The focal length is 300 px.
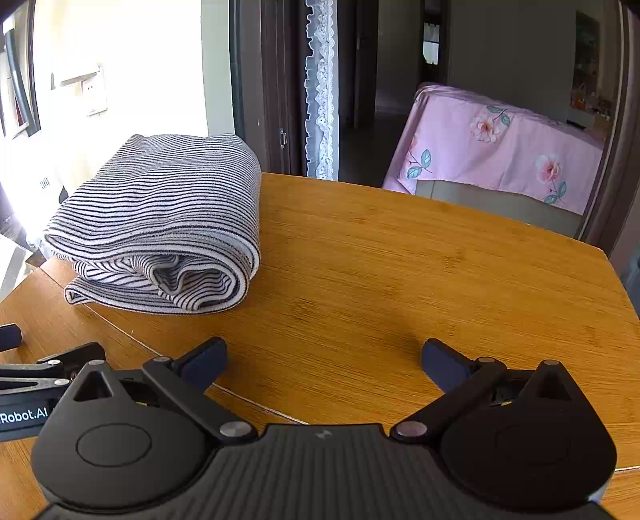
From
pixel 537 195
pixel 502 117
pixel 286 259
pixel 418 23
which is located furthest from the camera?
pixel 418 23

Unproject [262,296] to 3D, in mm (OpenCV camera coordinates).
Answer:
(-40, 16, 193)

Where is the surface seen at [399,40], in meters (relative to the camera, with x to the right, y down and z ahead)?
(0.964, -2.988, 2.917)

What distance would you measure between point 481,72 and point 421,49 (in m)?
1.477

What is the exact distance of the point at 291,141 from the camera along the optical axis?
660 mm

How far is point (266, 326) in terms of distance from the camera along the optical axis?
0.569 feet

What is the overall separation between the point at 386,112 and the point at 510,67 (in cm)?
173.3

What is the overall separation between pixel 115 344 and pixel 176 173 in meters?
0.131

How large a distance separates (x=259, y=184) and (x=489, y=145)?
100.7 centimetres

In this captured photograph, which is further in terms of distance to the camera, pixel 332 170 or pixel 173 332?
pixel 332 170

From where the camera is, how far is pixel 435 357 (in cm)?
11.9

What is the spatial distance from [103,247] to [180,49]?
0.435 metres

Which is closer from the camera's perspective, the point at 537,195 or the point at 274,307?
the point at 274,307

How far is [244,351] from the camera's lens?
15.9cm

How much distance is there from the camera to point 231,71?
0.455m

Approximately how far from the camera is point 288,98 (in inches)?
23.47

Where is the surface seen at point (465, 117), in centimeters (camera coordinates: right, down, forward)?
(49.9, -54.8, 87.0)

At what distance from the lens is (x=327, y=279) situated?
20.6 centimetres

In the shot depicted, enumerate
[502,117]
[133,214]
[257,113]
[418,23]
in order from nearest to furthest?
1. [133,214]
2. [257,113]
3. [502,117]
4. [418,23]

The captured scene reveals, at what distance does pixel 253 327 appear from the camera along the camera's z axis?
17.3cm

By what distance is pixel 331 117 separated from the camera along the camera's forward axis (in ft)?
2.387

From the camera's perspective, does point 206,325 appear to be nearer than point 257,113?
Yes

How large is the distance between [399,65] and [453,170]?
318.4 cm
